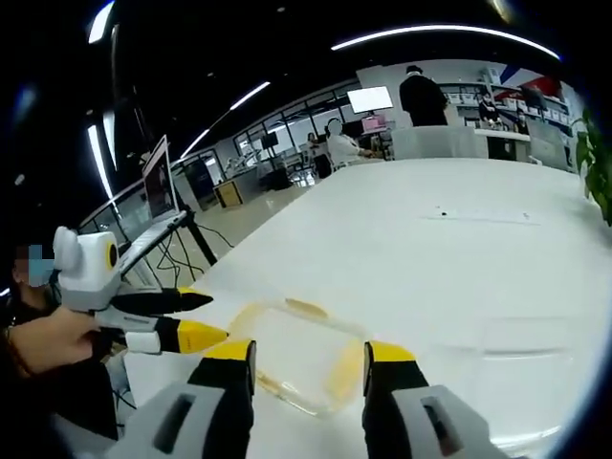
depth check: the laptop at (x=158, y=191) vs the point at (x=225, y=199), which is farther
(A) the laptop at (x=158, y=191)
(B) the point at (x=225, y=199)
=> B
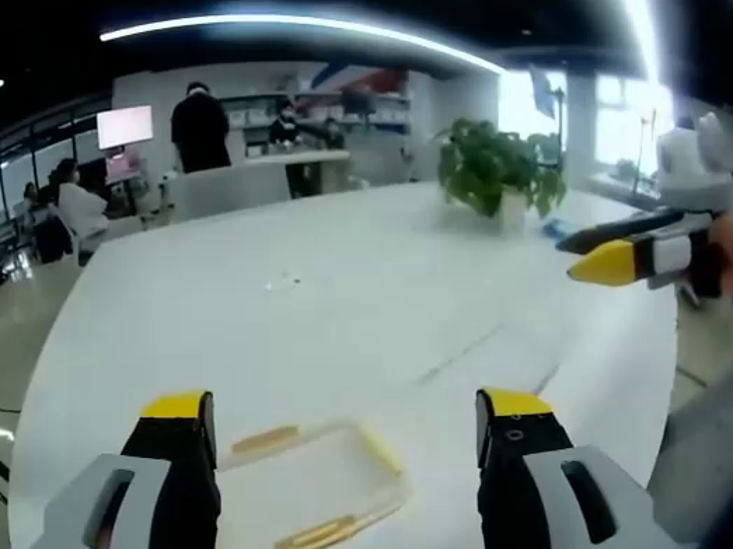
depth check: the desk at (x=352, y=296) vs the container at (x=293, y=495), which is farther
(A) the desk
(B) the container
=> A
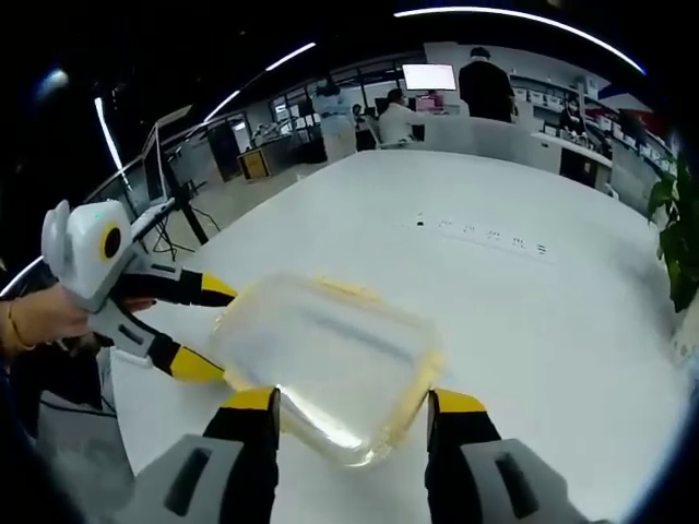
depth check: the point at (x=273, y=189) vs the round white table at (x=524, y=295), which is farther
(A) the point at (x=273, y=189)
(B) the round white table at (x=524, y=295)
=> A
